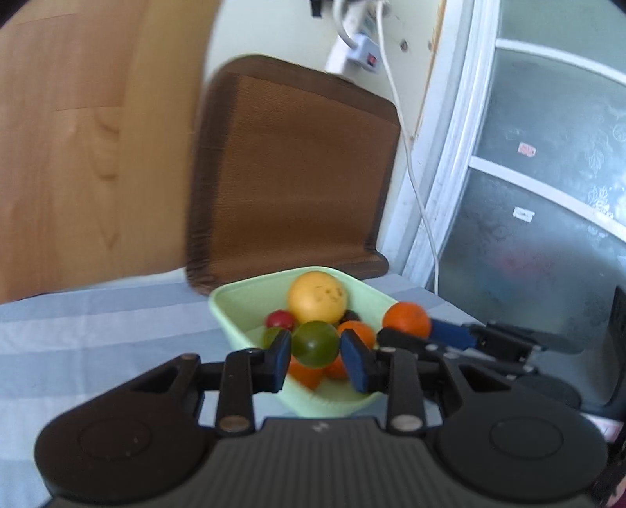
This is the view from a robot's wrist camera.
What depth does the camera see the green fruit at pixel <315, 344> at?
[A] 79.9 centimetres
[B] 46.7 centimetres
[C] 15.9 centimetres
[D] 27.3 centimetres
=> C
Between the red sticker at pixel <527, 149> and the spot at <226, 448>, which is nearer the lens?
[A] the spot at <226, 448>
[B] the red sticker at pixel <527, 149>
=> A
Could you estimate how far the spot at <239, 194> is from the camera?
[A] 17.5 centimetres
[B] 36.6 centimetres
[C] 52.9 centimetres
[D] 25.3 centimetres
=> B
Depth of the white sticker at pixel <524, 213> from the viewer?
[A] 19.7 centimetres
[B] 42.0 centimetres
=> B
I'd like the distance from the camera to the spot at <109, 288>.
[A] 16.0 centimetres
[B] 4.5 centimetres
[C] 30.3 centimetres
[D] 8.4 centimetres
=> C
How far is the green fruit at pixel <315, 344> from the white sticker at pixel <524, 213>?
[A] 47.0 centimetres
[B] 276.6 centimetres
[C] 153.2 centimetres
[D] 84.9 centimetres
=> A
